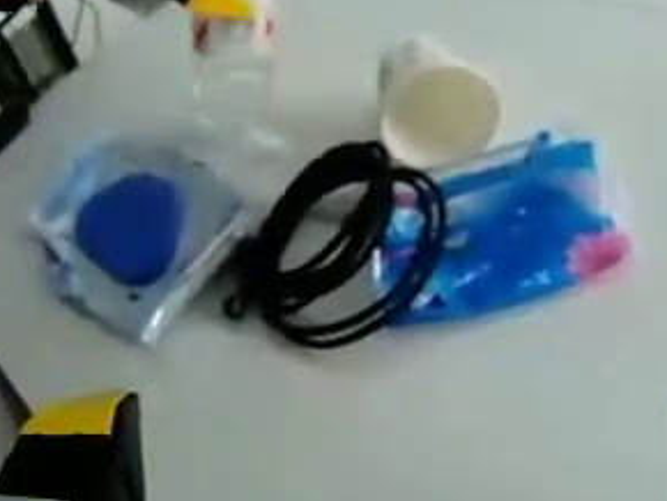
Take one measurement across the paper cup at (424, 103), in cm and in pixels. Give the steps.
Actual size ≈ 6.9 cm
Edge pixels: (380, 103), (497, 103)
Size in pixels = 497 - 380 = 117 px
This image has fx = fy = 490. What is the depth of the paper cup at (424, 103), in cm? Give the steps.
Depth = focal length × actual size / size in pixels = 490 × 6.9 / 117 = 28.9 cm
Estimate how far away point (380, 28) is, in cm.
45.2
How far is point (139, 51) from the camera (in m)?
0.521
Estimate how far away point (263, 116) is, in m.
0.361
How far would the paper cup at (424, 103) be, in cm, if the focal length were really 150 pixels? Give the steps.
Depth = focal length × actual size / size in pixels = 150 × 6.9 / 117 = 8.8 cm
